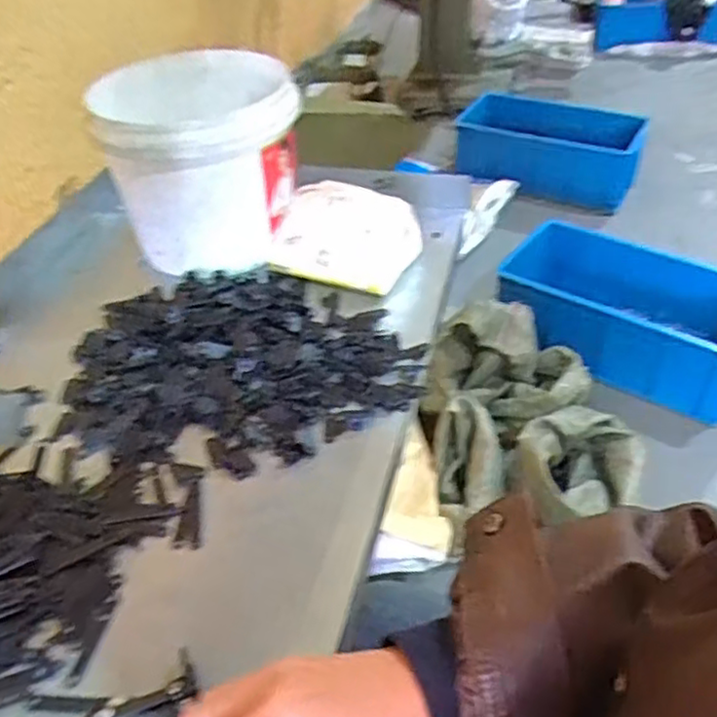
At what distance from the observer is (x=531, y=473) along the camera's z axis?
127.9 cm

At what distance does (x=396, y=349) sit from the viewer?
22.34 inches

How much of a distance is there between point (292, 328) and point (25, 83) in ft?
4.860

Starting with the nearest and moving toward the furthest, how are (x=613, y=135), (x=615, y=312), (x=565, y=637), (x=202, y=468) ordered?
1. (x=565, y=637)
2. (x=202, y=468)
3. (x=615, y=312)
4. (x=613, y=135)

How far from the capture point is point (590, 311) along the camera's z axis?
157.1 centimetres

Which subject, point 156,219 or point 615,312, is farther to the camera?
point 615,312

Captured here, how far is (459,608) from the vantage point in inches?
12.99

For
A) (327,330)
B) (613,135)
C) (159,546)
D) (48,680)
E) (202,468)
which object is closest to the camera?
(48,680)

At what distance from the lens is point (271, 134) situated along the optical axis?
61.4 cm

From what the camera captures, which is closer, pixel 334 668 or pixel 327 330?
pixel 334 668

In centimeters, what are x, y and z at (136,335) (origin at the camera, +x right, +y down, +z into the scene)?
(-18.7, -1.9, 58.4)

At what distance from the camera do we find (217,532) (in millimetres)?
451

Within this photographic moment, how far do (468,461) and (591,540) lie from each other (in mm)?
1040

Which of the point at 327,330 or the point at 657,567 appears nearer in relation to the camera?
the point at 657,567

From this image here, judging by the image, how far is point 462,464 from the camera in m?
1.382

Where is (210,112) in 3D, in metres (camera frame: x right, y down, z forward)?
(-0.153, -0.255, 0.720)

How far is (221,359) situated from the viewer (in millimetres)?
550

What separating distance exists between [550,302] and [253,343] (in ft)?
3.797

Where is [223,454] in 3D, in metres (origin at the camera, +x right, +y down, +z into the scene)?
(-0.095, 0.068, 0.491)

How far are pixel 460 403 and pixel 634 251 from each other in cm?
66.8

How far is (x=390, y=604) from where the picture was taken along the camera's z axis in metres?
0.656

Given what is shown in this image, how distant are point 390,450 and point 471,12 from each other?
253.3 centimetres

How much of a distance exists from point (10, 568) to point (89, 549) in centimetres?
4.5
